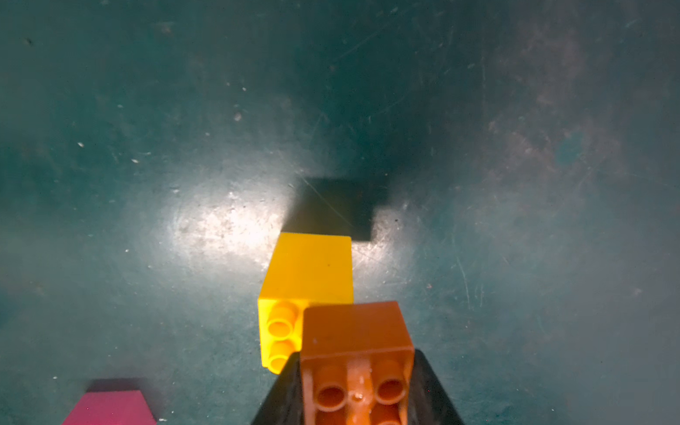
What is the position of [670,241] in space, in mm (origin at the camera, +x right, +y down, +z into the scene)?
(157, 13, 136)

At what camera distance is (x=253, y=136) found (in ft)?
0.372

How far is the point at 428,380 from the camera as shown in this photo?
73 mm

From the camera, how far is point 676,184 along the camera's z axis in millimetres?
123

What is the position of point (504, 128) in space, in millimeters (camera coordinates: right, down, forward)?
(64, -31, 113)

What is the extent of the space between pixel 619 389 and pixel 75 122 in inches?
12.52

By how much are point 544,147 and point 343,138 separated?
81 millimetres

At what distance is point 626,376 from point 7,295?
34.4 cm

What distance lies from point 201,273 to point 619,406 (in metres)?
0.272

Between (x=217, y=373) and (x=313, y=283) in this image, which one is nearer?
(x=313, y=283)

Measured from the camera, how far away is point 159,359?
0.167 metres

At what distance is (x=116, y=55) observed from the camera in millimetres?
101

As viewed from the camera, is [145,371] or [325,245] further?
[145,371]

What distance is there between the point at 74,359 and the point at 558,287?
0.260 meters

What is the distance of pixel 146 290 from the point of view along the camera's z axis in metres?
0.146

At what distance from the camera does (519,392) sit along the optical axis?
0.185m

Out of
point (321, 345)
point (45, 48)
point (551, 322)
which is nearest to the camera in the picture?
point (321, 345)

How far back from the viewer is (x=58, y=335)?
158 millimetres

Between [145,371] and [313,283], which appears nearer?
[313,283]

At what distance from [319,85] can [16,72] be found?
0.106 m

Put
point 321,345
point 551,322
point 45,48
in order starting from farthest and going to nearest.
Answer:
point 551,322 → point 45,48 → point 321,345

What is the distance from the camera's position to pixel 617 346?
16.8cm

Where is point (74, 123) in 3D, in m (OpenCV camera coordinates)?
(-0.099, -0.031, 0.111)
